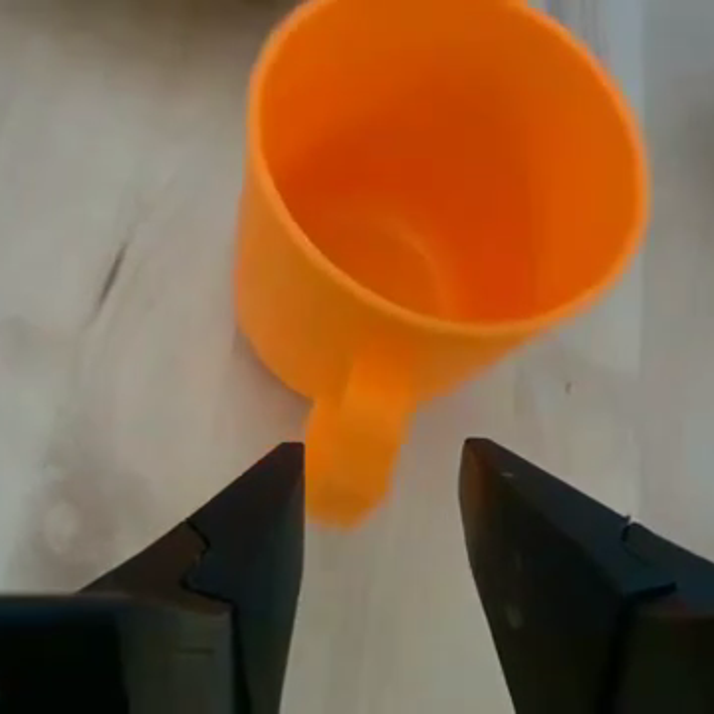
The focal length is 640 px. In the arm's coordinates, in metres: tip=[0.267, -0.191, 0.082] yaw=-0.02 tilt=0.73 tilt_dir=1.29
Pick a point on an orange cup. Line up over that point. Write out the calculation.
Orange cup: pixel (435, 189)
Spot straight below the gripper: (357, 483)
Gap right in the picture ~ 0.037 m
Gap up in the picture ~ 0.094 m
Picture right, in the arm's axes = (cos(yaw), sin(yaw)) = (cos(-0.02), sin(-0.02)) = (1.000, -0.020)
Picture up, in the arm's axes = (-sin(yaw), cos(yaw)) = (0.020, 1.000)
Move = gap right * picture right + gap up * picture up = 0.037 * (1.000, -0.020) + 0.094 * (0.020, 1.000) = (0.039, 0.093) m
Goal = tip + move = (0.267, -0.191) + (0.039, 0.093) = (0.306, -0.098) m
Length of the move = sqrt(0.039**2 + 0.093**2) = 0.101 m
Lined up to begin with (within 0.02 m)? 0.101 >= 0.02, so no
